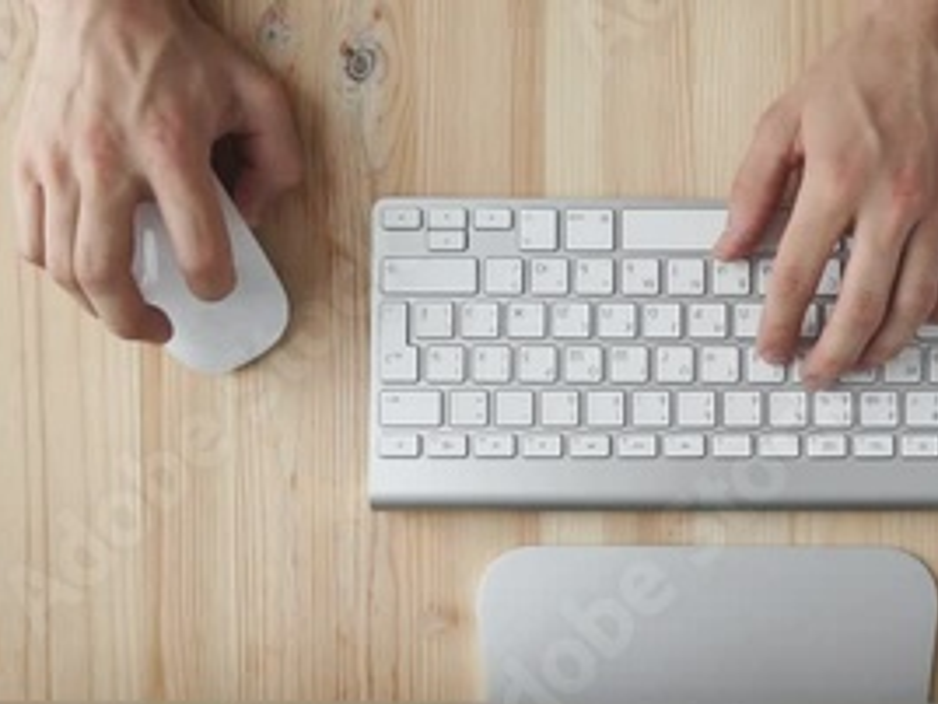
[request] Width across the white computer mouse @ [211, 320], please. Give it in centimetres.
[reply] 5.6 cm
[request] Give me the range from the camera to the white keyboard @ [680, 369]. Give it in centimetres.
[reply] 96.2 cm
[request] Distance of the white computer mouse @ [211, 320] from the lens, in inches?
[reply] 37.8 in
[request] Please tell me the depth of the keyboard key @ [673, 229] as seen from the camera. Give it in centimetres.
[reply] 96.6 cm
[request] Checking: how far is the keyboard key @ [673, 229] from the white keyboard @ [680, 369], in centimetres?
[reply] 5.9 cm
